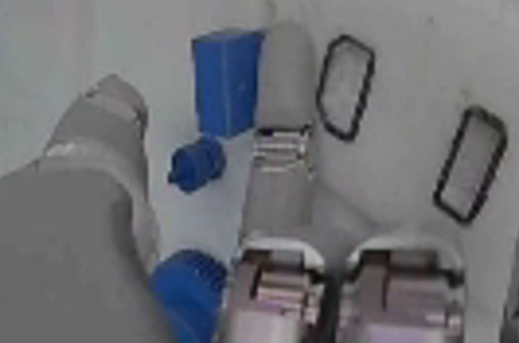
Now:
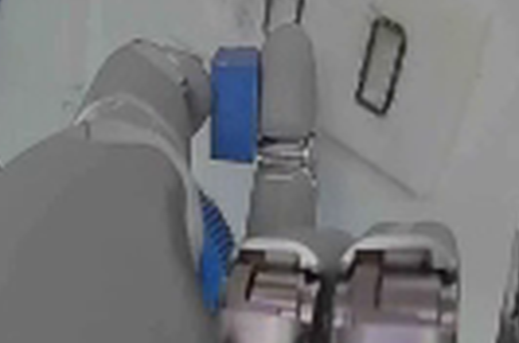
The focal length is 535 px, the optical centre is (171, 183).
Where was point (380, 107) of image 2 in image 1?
[464, 214]
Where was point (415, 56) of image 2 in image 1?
[516, 158]
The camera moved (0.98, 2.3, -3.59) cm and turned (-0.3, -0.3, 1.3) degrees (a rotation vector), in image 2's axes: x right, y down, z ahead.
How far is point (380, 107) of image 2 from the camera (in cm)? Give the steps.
Match in image 1: (464, 214)
Lens distortion: too large to triangulate
Estimated depth ≈ 16.1 cm
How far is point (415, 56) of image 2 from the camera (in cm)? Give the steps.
Match in image 1: (516, 158)
Lens distortion: too large to triangulate
Estimated depth ≈ 14.7 cm
